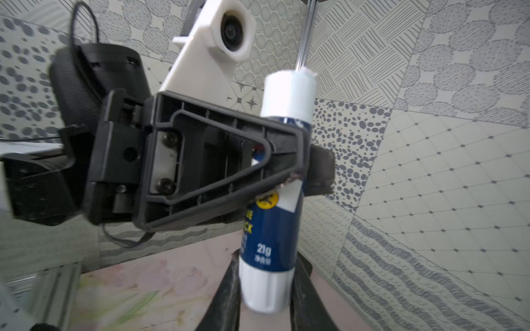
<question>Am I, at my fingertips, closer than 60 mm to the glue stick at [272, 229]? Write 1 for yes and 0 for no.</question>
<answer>1</answer>
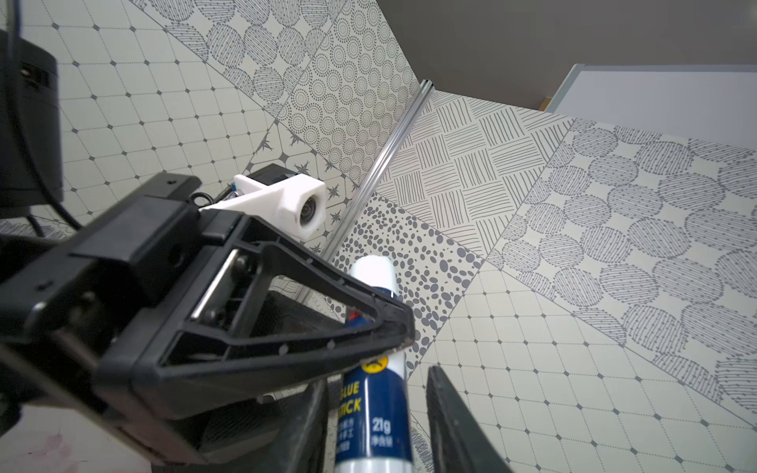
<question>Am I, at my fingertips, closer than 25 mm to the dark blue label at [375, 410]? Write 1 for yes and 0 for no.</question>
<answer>1</answer>
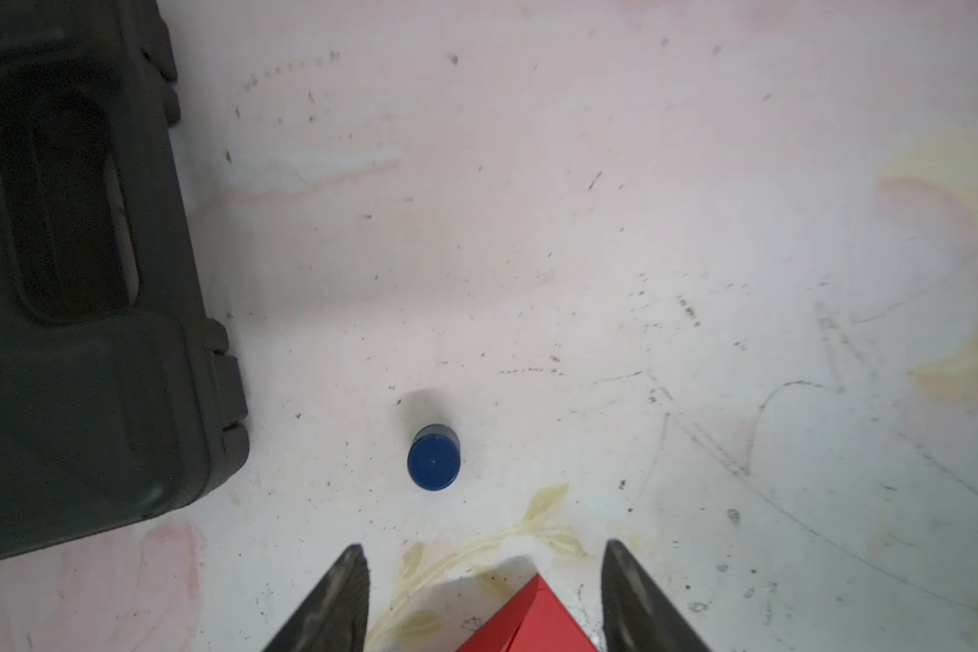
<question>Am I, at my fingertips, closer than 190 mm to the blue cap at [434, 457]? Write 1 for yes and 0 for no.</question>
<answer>1</answer>
